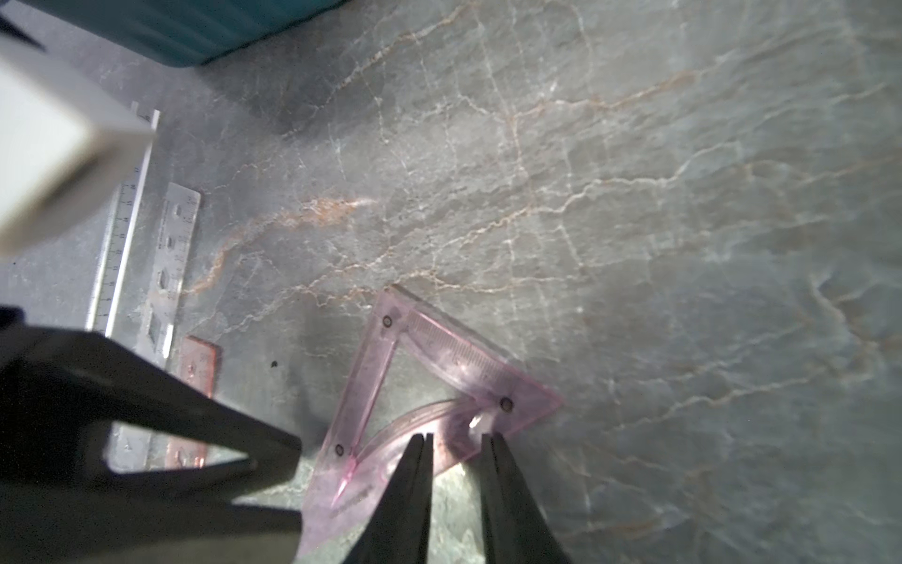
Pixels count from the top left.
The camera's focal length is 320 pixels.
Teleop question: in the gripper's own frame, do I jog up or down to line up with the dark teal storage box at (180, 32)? To aim directly at the dark teal storage box at (180, 32), the end effector must shift, in its own frame, up.
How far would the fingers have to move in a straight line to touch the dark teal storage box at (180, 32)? Looks like 20.0 centimetres.
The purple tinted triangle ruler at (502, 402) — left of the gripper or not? No.
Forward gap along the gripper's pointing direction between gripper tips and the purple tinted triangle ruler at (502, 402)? The purple tinted triangle ruler at (502, 402) is 0.9 centimetres ahead.
